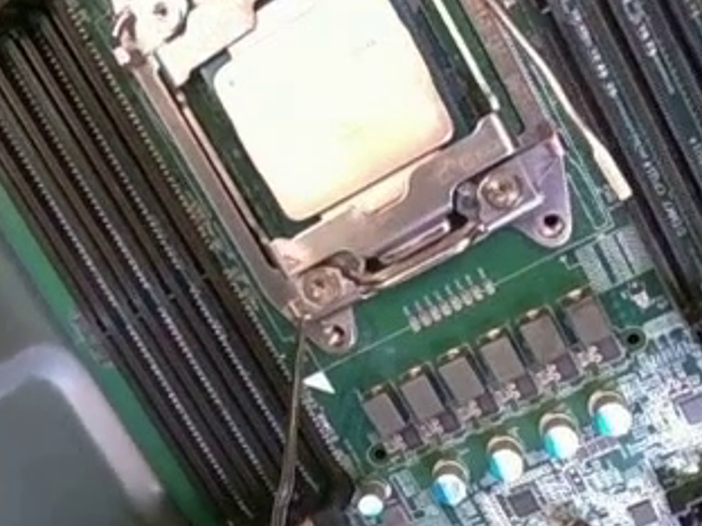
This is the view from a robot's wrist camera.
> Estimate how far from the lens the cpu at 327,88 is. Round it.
0.19 meters.
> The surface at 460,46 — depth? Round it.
0.19 meters.
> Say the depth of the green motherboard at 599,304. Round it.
0.20 meters.
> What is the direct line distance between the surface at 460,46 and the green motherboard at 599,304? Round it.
0.06 meters.
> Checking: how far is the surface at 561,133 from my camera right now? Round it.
0.19 meters.
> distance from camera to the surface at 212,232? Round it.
0.21 meters.
